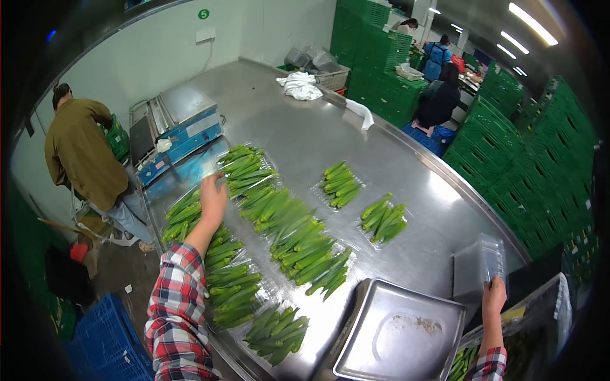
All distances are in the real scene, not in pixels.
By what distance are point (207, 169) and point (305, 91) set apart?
640 mm

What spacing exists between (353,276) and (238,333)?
34.3cm

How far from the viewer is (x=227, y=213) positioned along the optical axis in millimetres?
581

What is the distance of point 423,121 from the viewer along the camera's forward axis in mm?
1874

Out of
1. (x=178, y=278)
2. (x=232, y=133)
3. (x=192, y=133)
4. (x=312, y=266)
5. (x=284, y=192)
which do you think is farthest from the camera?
(x=232, y=133)

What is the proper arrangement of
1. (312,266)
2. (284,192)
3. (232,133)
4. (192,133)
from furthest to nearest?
(232,133) > (192,133) > (284,192) > (312,266)

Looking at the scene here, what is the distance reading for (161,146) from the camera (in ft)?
1.82

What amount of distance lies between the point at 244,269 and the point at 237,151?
0.44 meters

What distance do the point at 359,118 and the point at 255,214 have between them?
731 millimetres

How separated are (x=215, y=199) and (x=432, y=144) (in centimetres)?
234.3

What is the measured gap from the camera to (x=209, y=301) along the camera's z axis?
36.3 cm

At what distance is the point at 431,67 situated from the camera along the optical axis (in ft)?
5.82

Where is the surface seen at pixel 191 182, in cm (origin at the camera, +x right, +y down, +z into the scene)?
(-45.5, -3.4, 65.8)

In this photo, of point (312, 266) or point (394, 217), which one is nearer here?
point (312, 266)

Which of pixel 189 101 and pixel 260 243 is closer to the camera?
pixel 260 243

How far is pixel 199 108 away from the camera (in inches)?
24.58

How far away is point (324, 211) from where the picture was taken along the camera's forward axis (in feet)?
2.01

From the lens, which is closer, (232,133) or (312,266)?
(312,266)

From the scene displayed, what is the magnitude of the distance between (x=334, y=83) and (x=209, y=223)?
206.9 centimetres

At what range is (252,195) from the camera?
56.8 centimetres

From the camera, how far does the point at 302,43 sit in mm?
1602

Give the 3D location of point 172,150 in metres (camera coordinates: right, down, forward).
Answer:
(-0.523, -0.154, 0.606)

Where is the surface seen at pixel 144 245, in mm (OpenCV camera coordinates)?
(-1265, 420, 1064)
